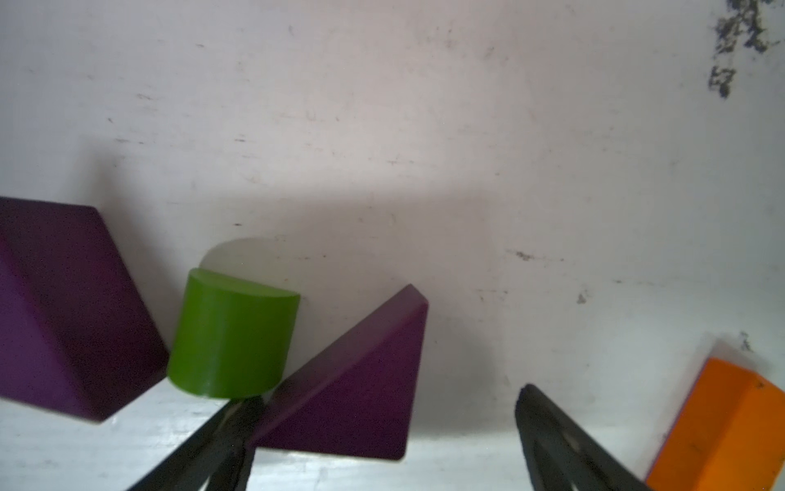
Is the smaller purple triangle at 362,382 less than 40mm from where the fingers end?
yep
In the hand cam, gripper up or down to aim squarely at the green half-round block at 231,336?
up
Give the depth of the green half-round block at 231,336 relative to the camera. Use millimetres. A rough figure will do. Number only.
81
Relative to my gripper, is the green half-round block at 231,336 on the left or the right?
left
